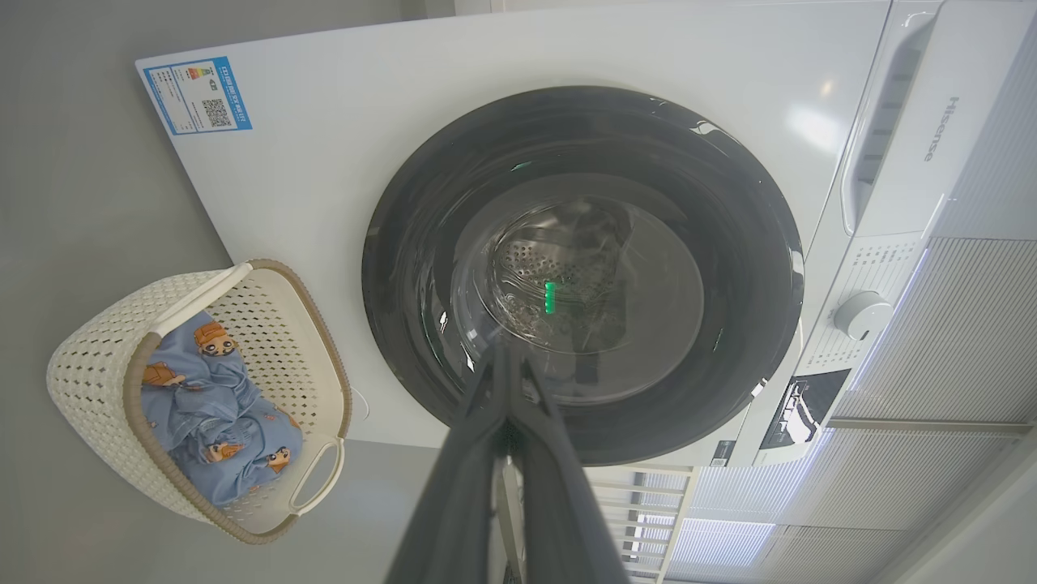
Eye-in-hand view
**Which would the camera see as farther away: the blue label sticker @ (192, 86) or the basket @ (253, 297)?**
the basket

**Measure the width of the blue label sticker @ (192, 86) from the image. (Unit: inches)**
About 2.6 in across.

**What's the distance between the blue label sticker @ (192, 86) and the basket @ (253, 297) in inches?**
The distance is about 9.1 in.

